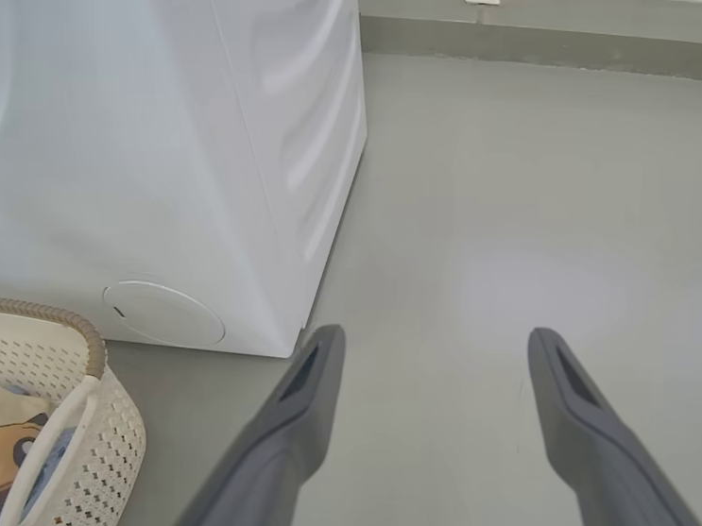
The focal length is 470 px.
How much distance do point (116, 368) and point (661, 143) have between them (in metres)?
0.811

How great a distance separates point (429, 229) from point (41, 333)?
41.2 cm

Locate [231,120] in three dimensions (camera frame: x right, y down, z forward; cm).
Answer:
(-7.2, -8.6, 29.9)

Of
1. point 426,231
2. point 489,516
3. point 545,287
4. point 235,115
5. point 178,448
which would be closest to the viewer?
point 235,115

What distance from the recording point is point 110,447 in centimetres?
36.5

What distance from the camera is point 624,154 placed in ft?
2.253

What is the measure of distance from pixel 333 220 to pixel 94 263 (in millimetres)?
256

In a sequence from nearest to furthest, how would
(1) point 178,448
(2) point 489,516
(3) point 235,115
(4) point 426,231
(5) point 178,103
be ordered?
(5) point 178,103 → (3) point 235,115 → (2) point 489,516 → (1) point 178,448 → (4) point 426,231

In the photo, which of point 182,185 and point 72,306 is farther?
point 72,306

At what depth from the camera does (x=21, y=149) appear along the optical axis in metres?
0.318

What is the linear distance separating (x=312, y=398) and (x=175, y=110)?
0.229m

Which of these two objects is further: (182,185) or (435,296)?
(435,296)

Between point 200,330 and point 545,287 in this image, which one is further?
point 545,287

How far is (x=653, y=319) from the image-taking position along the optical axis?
47.8 cm

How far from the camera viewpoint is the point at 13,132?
0.308 m

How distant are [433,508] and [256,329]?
0.213 meters

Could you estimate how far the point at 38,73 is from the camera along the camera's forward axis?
10.63 inches

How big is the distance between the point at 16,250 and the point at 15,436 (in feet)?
0.491

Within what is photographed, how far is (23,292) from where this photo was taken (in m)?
0.458

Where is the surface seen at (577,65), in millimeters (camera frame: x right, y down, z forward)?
(453, -399, 897)

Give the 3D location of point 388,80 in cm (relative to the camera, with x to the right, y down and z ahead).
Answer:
(7.1, -34.8, 90.2)

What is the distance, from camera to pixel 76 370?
43.2 cm

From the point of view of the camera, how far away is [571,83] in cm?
85.6
